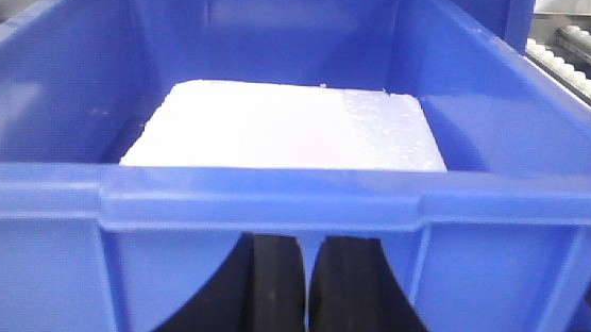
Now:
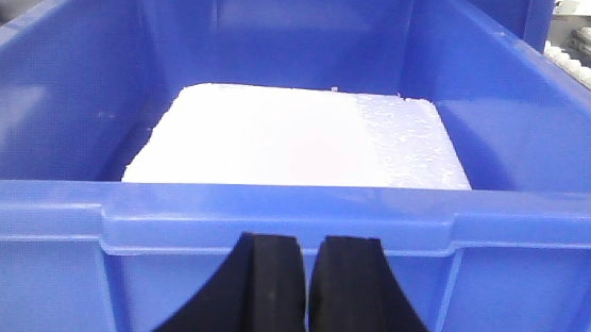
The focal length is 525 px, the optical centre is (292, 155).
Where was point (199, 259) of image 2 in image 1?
[189, 235]
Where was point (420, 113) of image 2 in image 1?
[404, 107]
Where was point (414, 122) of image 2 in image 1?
[397, 116]
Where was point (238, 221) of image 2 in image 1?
[227, 200]
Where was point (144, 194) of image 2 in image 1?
[140, 175]
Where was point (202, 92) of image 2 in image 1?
[194, 87]
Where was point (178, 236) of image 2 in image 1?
[169, 212]
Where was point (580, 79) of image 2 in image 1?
[563, 76]
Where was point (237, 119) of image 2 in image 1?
[227, 114]
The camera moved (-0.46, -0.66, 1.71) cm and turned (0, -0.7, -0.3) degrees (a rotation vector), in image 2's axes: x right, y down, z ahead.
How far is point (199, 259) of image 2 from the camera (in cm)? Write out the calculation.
Same point in image 1: (189, 235)
Lens distortion: small
With the camera's turn undone = (189, 235) rotated by (0, 0.7, 0.3) degrees = (195, 234)
Parallax in y = 234 − 259 = -25 px
Pixels from centre = 234 − 155 = 79 px
Depth = (focal length × move down − pixels from centre × move ahead) ÷ parallax = (525 × (-0.66) − 79 × 1.71) ÷ (-25) = (-346.5 − 135.09) ÷ (-25) = -481.59 ÷ (-25) = 19.3 cm
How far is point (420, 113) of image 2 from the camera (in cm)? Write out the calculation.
Same point in image 1: (404, 107)
Lens distortion: small
With the camera's turn undone = (404, 107) rotated by (0, 0.7, 0.3) degrees = (411, 107)
Parallax in x = 411 − 420 = -9 px, too small to triangulate
Depth ≈ 48.9 cm
